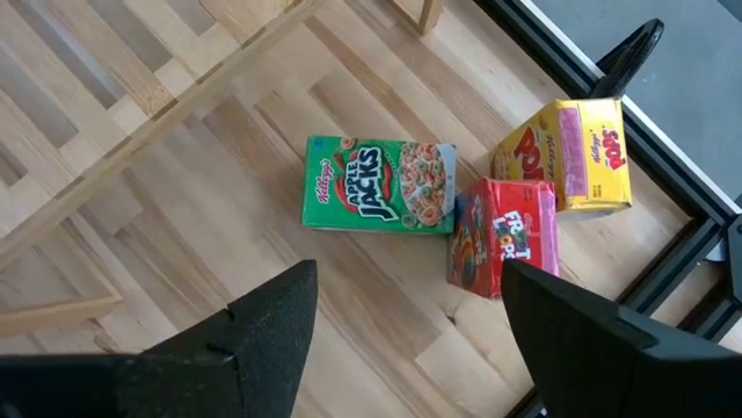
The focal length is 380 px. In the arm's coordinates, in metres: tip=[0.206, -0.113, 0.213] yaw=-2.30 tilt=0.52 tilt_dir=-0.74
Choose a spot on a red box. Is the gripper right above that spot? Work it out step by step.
Red box: at (503, 209)
Going straight down, the gripper lands at: (388, 271)
Offset right in the picture ≈ 0.064 m
Offset up in the picture ≈ 0.035 m
Picture right, in the arm's axes = (cos(yaw), sin(yaw)) = (cos(-2.30), sin(-2.30)) = (-0.666, -0.746)
Picture up, in the arm's axes = (-sin(yaw), cos(yaw)) = (0.746, -0.666)
Move = offset right × picture right + offset up × picture up = 0.064 × (-0.666, -0.746) + 0.035 × (0.746, -0.666) = (-0.017, -0.071) m
Target = tip + move = (0.206, -0.113) + (-0.017, -0.071) = (0.189, -0.184) m
Distance to move = √((-0.017)² + (-0.071)²) = 0.073 m
Lined up (within 0.02 m)? 0.073 ≥ 0.02, so no
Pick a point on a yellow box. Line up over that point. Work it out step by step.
Yellow box: at (565, 149)
Going straight down, the gripper lands at: (388, 271)
Offset right in the picture ≈ 0.104 m
Offset up in the picture ≈ 0.074 m
Picture right, in the arm's axes = (cos(yaw), sin(yaw)) = (cos(-2.30), sin(-2.30)) = (-0.666, -0.746)
Picture up, in the arm's axes = (-sin(yaw), cos(yaw)) = (0.746, -0.666)
Move = offset right × picture right + offset up × picture up = 0.104 × (-0.666, -0.746) + 0.074 × (0.746, -0.666) = (-0.014, -0.127) m
Target = tip + move = (0.206, -0.113) + (-0.014, -0.127) = (0.192, -0.240) m
Distance to move = √((-0.014)² + (-0.127)²) = 0.128 m
Lined up before the move (within 0.02 m)? 0.128 ≥ 0.02, so no
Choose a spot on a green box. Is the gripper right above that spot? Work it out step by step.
Green box: at (379, 181)
Going straight down, the gripper lands at: (388, 271)
Offset right in the picture ≈ -0.009 m
Offset up in the picture ≈ 0.070 m
Picture right, in the arm's axes = (cos(yaw), sin(yaw)) = (cos(-2.30), sin(-2.30)) = (-0.666, -0.746)
Picture up, in the arm's axes = (-sin(yaw), cos(yaw)) = (0.746, -0.666)
Move = offset right × picture right + offset up × picture up = -0.009 × (-0.666, -0.746) + 0.070 × (0.746, -0.666) = (0.058, -0.040) m
Target = tip + move = (0.206, -0.113) + (0.058, -0.040) = (0.264, -0.153) m
Distance to move = √(0.058² + (-0.040)²) = 0.070 m
Lined up (within 0.02 m)? 0.070 ≥ 0.02, so no
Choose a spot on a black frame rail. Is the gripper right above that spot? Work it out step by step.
Black frame rail: at (712, 230)
Going straight down, the gripper lands at: (388, 271)
Offset right in the picture ≈ 0.288 m
Offset up in the picture ≈ 0.036 m
Picture right, in the arm's axes = (cos(yaw), sin(yaw)) = (cos(-2.30), sin(-2.30)) = (-0.666, -0.746)
Picture up, in the arm's axes = (-sin(yaw), cos(yaw)) = (0.746, -0.666)
Move = offset right × picture right + offset up × picture up = 0.288 × (-0.666, -0.746) + 0.036 × (0.746, -0.666) = (-0.165, -0.239) m
Target = tip + move = (0.206, -0.113) + (-0.165, -0.239) = (0.041, -0.352) m
Distance to move = √((-0.165)² + (-0.239)²) = 0.290 m
Lined up (within 0.02 m)? 0.290 ≥ 0.02, so no
